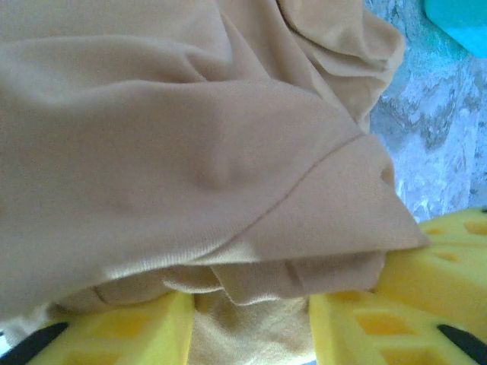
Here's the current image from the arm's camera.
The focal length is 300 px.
<question>To centre the basket at (460,15) in the photo, should the camera be panned left or right?</question>
<answer>Right</answer>
<question>Would turning the camera to the right make the basket at (460,15) drift toward the edge of the frame?</question>
<answer>No</answer>
